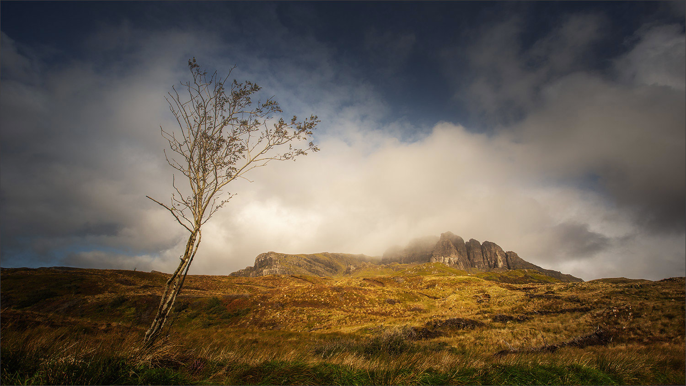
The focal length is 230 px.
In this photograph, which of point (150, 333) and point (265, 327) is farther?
point (265, 327)

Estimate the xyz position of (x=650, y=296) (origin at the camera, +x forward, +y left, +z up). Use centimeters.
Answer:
(2014, -2702, -913)

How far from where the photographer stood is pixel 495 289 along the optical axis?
44594 millimetres

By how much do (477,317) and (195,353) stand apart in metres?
26.6

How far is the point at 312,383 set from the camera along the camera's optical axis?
4746 mm

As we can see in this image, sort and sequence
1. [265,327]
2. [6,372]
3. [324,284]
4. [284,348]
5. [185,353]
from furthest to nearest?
1. [324,284]
2. [265,327]
3. [284,348]
4. [185,353]
5. [6,372]

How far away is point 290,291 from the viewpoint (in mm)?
41531

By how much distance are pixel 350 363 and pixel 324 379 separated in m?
0.88

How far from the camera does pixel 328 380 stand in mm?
5055

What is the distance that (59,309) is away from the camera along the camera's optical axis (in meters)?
29.5

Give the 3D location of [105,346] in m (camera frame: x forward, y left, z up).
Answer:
(5.69, 5.91, -3.82)

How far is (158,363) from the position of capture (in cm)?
475

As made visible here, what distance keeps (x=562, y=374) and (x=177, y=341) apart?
37.6 ft

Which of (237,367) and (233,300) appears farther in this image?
(233,300)

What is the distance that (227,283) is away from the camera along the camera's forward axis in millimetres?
53125

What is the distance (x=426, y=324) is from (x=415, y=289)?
34.1 m

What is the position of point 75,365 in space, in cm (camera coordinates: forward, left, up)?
(388, 453, -292)

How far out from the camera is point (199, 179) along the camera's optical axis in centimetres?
760

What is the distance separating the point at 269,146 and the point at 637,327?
2454 centimetres

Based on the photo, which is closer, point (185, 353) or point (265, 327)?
point (185, 353)

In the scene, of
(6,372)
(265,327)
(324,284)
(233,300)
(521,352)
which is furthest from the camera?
(324,284)

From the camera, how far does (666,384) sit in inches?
293

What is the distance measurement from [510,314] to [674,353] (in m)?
15.4
